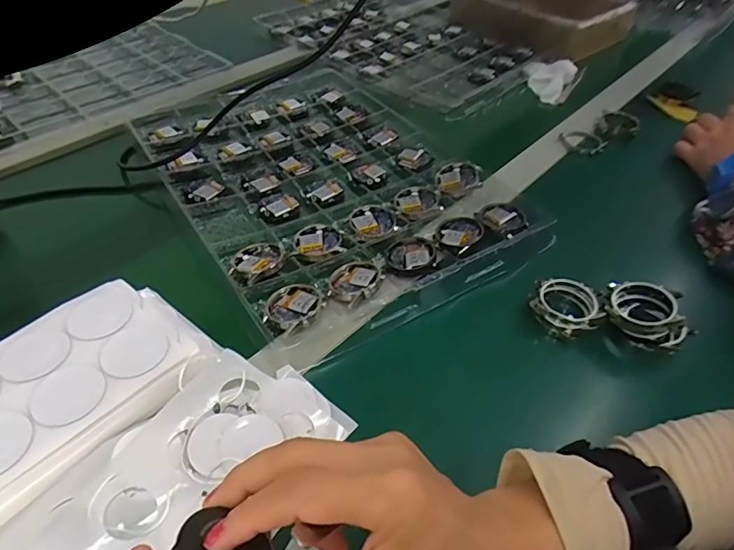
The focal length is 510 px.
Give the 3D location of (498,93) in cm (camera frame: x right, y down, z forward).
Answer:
(18.9, -26.0, 72.5)

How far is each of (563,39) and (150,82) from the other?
25.37 inches

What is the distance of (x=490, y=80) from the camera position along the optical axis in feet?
2.426

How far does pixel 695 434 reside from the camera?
274 mm

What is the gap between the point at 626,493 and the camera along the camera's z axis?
0.802 ft

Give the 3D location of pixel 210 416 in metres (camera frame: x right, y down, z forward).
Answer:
(-0.104, 0.094, 0.338)

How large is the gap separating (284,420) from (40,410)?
15.0cm

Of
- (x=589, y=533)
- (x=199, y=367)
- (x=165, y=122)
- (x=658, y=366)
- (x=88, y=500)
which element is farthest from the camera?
(x=165, y=122)

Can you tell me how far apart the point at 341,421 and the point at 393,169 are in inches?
12.76

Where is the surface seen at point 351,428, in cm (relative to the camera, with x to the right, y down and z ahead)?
(-1.1, 10.6, 35.0)

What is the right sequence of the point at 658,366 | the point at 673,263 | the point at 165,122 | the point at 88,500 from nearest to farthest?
the point at 88,500, the point at 658,366, the point at 165,122, the point at 673,263

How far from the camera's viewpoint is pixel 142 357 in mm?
344

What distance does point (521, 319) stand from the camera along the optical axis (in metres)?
0.427

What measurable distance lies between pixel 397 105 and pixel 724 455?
1.883 feet

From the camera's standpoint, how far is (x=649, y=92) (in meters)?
0.727

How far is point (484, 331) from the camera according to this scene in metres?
0.422

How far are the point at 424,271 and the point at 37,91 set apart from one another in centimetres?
61.1

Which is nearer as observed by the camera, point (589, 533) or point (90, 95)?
point (589, 533)

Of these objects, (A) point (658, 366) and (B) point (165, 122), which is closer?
(A) point (658, 366)

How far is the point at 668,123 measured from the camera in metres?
0.681

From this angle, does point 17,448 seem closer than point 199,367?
Yes

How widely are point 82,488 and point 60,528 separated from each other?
2.2 cm

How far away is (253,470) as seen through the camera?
221 millimetres
